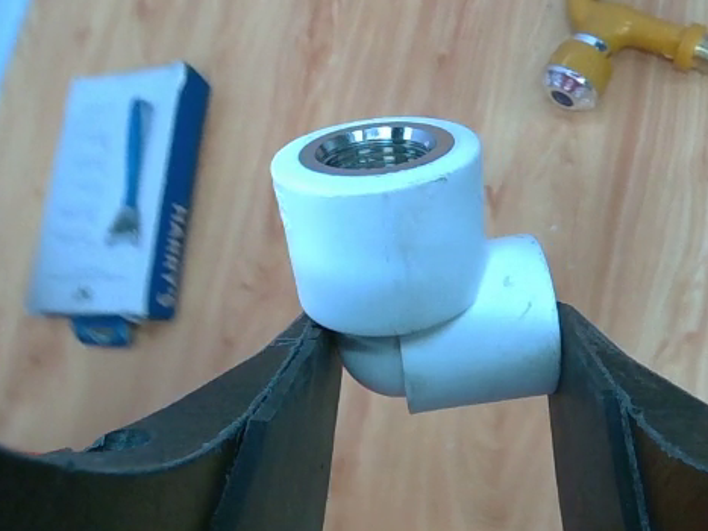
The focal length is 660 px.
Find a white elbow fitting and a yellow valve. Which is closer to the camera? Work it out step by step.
White elbow fitting: pixel (434, 298), depth ≈ 11.4 cm
Yellow valve: pixel (613, 28), depth ≈ 39.1 cm
Compare the depths: 11.4 < 39.1
Closer: white elbow fitting
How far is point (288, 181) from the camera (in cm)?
10.9
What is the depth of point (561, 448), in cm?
12.4
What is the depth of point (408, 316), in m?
0.114
